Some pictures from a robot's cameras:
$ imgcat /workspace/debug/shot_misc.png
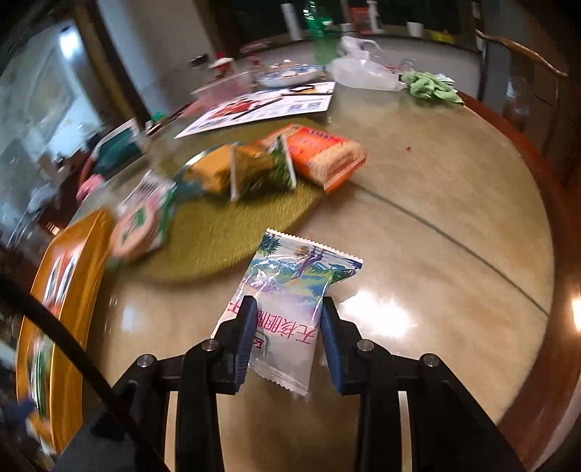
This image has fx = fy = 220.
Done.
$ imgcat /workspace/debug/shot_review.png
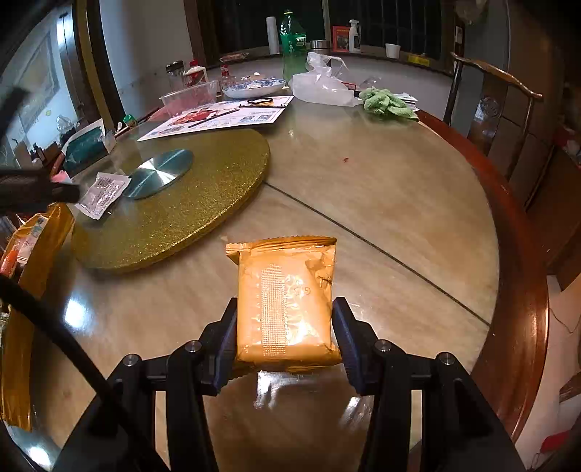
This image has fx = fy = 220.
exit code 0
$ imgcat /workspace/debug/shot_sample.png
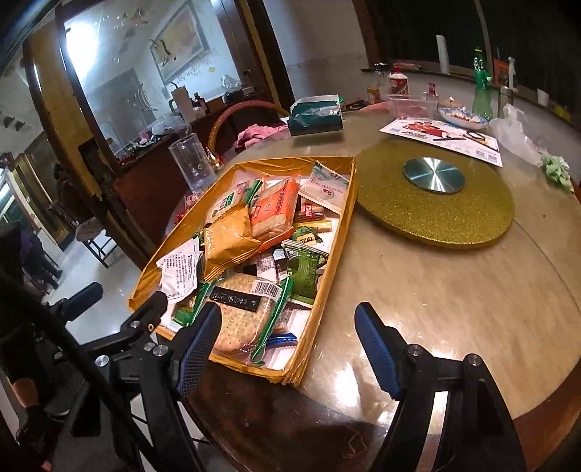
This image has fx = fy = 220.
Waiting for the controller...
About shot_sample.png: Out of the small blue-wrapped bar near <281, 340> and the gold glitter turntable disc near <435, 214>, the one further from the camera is the gold glitter turntable disc.
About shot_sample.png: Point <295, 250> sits 8.5 in from the camera.
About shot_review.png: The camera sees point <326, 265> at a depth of 4.7 in.
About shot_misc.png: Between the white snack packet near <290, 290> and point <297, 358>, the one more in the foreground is point <297, 358>.
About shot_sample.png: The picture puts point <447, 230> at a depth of 9.5 in.
